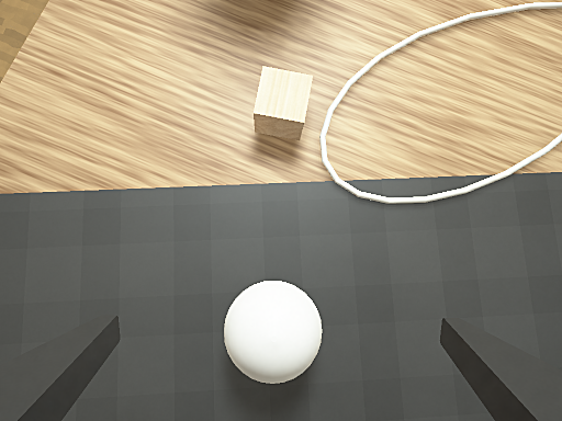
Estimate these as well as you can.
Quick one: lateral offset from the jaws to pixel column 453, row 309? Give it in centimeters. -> Around 9.7 cm to the right.
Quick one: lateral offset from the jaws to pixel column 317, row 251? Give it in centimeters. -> Around 2.1 cm to the right.
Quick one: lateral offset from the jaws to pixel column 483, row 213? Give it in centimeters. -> Around 11.8 cm to the right.
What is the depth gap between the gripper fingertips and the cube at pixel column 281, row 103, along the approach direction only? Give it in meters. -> I'd say 0.086 m.
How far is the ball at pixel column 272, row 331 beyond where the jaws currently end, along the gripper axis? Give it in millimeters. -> The ball at pixel column 272, row 331: 26 mm.
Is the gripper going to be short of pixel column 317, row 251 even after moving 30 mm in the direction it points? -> yes
